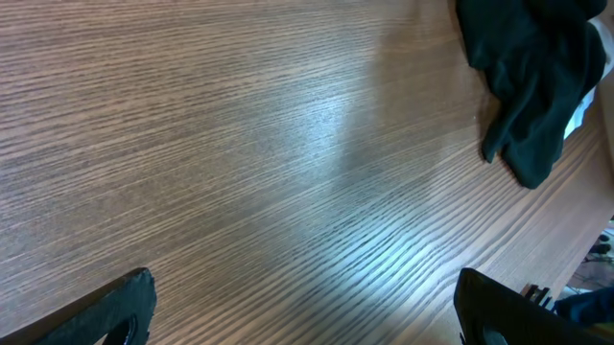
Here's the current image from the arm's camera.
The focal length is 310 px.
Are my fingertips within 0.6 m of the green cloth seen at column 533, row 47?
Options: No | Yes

Yes

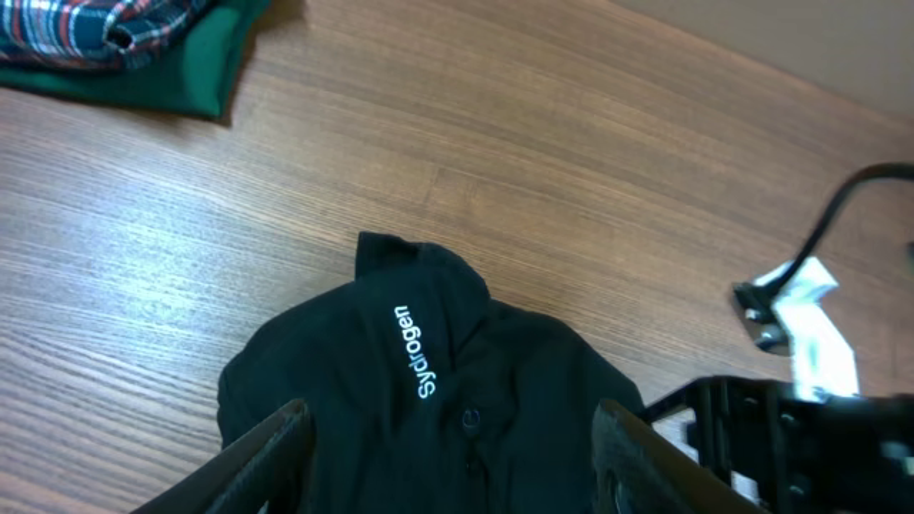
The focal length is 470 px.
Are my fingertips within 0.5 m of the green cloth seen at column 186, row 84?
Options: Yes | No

Yes

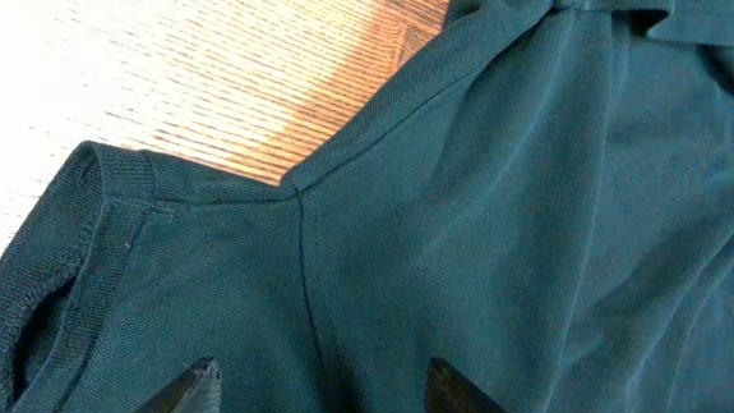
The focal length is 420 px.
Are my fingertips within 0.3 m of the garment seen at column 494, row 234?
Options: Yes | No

Yes

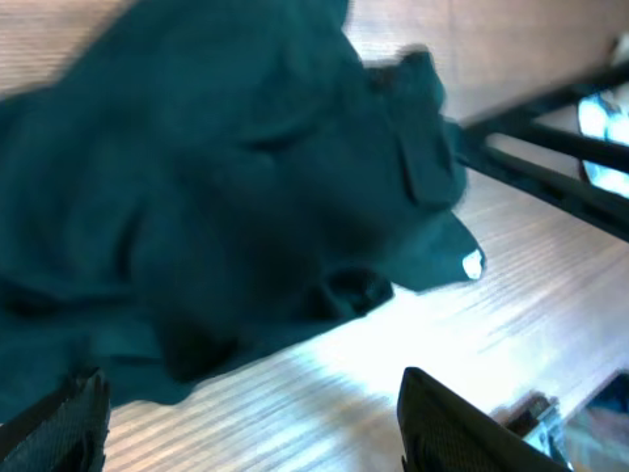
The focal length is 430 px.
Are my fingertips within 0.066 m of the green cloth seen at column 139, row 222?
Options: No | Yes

No

